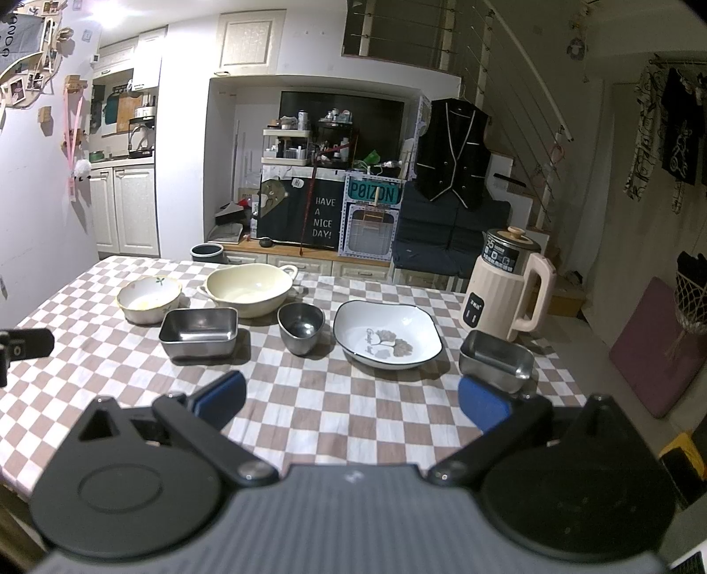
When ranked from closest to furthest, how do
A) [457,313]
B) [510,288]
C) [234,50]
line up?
[510,288]
[457,313]
[234,50]

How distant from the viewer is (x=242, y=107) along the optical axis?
2241 mm

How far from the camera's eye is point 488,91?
5.755 feet

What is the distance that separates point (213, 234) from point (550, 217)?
2693 millimetres

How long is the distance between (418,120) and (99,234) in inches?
110.86

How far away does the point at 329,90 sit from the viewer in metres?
2.138

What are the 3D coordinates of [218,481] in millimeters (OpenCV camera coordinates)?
(-24, 33, 49)

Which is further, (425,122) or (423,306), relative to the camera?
(425,122)

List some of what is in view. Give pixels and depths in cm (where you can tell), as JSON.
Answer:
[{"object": "small steel oval bowl", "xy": [301, 326], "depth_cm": 59.1}, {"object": "cream handled bowl", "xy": [247, 290], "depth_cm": 70.1}, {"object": "rectangular steel tray", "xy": [197, 332], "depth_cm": 54.3}, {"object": "cream electric kettle", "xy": [507, 282], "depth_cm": 57.1}, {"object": "purple cushion", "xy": [654, 349]}, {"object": "yellow-rimmed flower bowl", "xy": [149, 298], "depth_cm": 60.9}]

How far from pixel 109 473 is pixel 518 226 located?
8.246 ft

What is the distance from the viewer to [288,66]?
5.552ft

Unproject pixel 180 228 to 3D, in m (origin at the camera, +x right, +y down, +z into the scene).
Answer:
(-1.329, -0.548, 2.252)

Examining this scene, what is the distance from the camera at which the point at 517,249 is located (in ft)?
1.796

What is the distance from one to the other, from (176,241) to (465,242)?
217.9 centimetres

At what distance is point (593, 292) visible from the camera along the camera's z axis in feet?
7.694

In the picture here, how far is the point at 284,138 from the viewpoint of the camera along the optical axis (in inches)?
82.39

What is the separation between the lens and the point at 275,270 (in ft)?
2.314

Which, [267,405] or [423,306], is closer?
[267,405]
